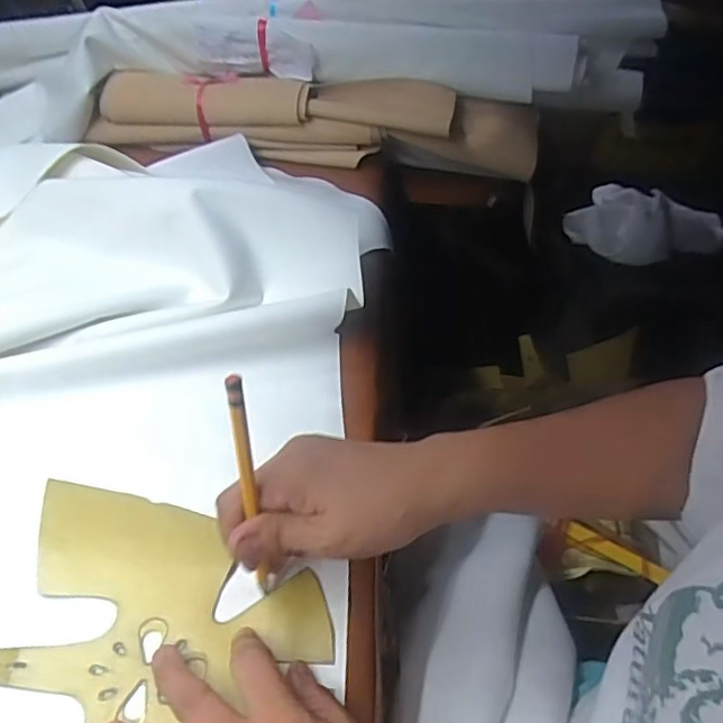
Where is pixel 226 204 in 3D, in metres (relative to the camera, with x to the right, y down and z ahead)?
(-0.118, -0.137, 0.554)

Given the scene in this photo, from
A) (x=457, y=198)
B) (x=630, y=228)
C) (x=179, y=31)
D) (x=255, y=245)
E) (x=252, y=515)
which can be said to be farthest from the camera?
(x=630, y=228)

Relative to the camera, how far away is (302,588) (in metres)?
0.382

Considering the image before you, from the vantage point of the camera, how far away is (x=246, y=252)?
0.563 metres

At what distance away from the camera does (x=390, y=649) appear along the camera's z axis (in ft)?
1.415

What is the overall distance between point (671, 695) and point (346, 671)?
17.4 centimetres

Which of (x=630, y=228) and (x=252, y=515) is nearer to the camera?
(x=252, y=515)

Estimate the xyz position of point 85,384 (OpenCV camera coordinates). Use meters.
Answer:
(-0.209, 0.017, 0.479)

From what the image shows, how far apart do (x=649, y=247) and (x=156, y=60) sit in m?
0.745

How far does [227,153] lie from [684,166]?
26.39 inches

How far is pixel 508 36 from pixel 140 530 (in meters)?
0.650

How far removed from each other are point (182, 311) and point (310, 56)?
0.360 m

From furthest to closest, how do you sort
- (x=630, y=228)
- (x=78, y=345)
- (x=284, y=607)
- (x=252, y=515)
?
(x=630, y=228) > (x=78, y=345) > (x=284, y=607) > (x=252, y=515)

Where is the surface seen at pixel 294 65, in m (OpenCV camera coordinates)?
(-0.077, -0.339, 0.726)

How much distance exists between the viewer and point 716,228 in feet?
3.159

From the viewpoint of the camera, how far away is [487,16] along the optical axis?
2.413 feet

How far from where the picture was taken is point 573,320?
1.035 meters

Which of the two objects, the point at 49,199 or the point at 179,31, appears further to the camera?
the point at 179,31

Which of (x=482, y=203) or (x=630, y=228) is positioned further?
(x=630, y=228)

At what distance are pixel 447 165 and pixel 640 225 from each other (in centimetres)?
35.2

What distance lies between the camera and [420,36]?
725 mm

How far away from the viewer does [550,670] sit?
0.433 m

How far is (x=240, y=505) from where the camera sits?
33.2cm
